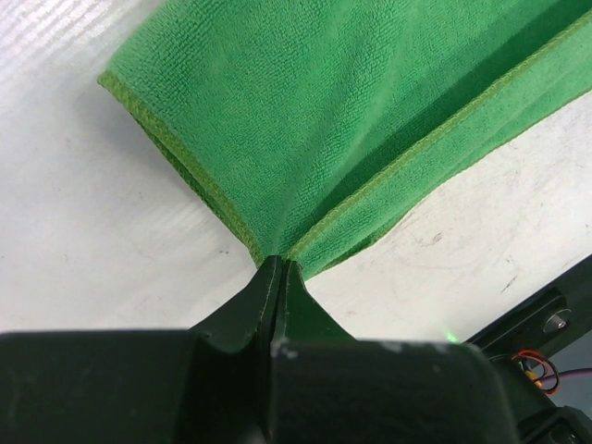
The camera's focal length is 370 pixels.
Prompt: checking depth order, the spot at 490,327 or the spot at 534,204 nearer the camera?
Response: The spot at 534,204

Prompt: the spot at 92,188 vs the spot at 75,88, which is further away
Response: The spot at 92,188

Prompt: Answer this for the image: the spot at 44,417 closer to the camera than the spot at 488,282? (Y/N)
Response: Y

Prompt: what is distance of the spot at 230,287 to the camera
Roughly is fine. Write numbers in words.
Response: Twenty centimetres

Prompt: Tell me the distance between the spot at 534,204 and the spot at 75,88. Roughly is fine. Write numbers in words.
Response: Twenty-seven centimetres

